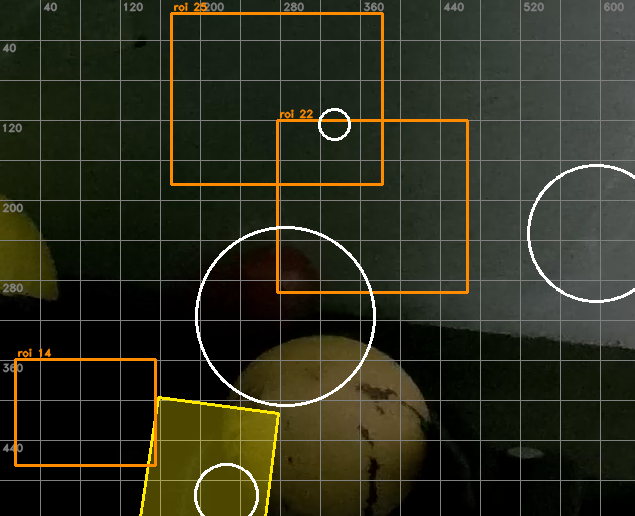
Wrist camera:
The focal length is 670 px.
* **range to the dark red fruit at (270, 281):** 0.198 m
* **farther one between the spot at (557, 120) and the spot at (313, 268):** the spot at (313, 268)
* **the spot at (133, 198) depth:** 0.206 m
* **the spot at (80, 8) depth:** 0.168 m
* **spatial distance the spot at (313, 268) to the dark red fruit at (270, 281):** 0.015 m
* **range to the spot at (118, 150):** 0.196 m
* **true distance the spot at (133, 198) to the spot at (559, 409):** 0.146 m
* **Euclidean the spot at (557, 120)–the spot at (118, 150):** 0.128 m
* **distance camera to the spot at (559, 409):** 0.179 m
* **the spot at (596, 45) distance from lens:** 0.146 m
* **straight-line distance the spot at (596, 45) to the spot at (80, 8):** 0.138 m
